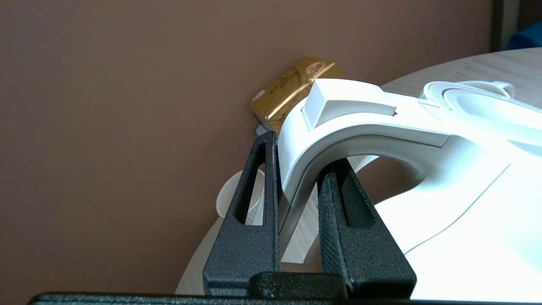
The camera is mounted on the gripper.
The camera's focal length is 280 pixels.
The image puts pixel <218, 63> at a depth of 46.4 centimeters.
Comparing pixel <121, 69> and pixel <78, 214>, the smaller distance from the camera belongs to pixel <121, 69>.
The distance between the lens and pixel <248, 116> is 53.7 centimeters.
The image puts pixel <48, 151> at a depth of 41.1 centimeters.
